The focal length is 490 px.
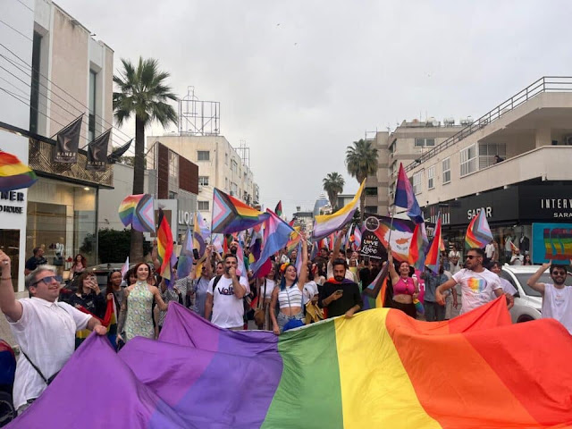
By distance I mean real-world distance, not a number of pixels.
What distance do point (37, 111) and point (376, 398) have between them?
20725 millimetres

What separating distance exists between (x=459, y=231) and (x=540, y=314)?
26.5m

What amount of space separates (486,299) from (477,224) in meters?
6.42

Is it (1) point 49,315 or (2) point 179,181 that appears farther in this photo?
(2) point 179,181

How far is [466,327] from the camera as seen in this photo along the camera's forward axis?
18.1ft

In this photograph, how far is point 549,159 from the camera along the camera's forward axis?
23.2 meters

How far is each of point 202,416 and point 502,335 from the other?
3.00 m

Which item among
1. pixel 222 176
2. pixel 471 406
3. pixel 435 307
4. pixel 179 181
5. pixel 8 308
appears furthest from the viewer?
pixel 222 176

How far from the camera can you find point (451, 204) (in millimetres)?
32344

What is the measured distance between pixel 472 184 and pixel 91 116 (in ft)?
75.1

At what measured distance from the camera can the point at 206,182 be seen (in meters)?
64.6

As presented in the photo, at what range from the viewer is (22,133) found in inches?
747

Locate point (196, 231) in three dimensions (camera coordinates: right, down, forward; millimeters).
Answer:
(-2364, 459, 13008)

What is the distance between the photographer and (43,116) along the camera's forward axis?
21250mm

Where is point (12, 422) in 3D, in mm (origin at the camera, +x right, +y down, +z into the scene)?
(-1879, 1430, 3402)

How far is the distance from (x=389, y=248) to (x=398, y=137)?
5707cm

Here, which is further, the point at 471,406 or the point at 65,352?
the point at 471,406

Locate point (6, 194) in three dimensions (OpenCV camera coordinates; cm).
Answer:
(-995, -72, 1761)

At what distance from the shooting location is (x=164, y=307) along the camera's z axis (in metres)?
6.22

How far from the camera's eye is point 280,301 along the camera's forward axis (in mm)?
6508

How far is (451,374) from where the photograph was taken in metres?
4.73

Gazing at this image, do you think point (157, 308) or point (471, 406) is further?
point (157, 308)

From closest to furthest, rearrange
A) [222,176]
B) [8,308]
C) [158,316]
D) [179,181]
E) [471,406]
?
[8,308] → [471,406] → [158,316] → [179,181] → [222,176]
